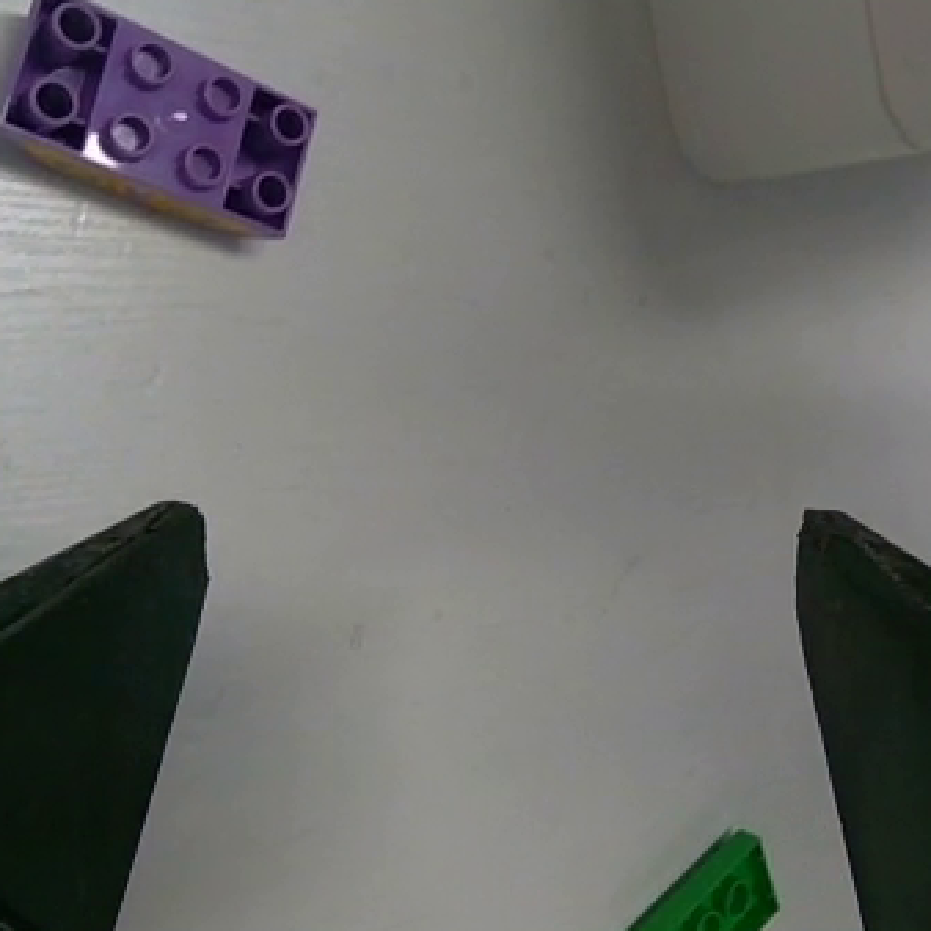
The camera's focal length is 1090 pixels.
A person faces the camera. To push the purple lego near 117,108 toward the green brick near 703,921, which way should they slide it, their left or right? Left
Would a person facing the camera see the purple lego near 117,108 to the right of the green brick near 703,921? Yes
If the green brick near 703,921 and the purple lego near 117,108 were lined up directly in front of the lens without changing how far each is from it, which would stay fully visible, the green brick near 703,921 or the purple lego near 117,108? The purple lego
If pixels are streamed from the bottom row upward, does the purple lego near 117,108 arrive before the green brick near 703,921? No
